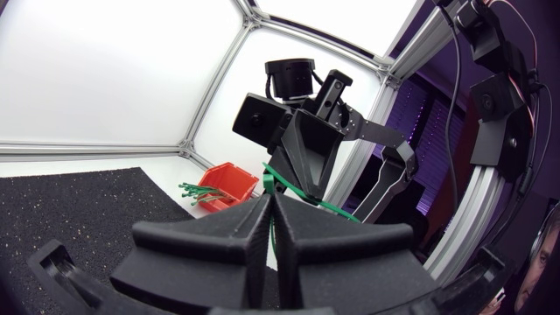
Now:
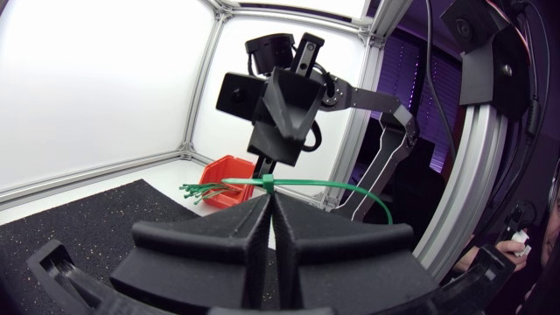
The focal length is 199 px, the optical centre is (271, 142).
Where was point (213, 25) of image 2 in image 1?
[240, 31]
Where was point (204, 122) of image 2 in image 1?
[209, 125]
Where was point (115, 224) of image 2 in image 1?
[107, 208]
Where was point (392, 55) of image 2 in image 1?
[402, 96]
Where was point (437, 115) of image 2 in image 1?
[431, 159]
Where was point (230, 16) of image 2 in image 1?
[258, 26]
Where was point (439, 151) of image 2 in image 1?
[428, 195]
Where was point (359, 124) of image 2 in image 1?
[362, 155]
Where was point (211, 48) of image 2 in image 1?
[232, 53]
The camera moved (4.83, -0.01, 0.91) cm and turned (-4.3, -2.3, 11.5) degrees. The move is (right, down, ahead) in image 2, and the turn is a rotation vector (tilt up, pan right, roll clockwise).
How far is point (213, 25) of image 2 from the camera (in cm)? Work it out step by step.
Same point in image 1: (240, 31)
Lens distortion: too large to triangulate
Estimated depth ≈ 83.5 cm
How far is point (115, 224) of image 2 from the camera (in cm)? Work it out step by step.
Same point in image 1: (107, 208)
Lens distortion: too large to triangulate
Estimated depth ≈ 33.4 cm
